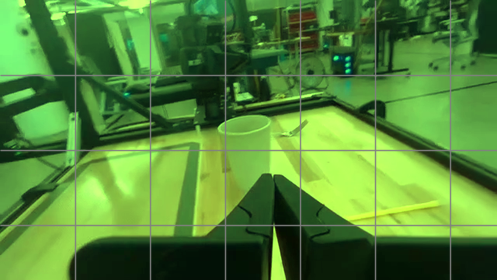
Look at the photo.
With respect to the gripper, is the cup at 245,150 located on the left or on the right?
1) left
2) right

1

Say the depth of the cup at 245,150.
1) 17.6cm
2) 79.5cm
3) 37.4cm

3

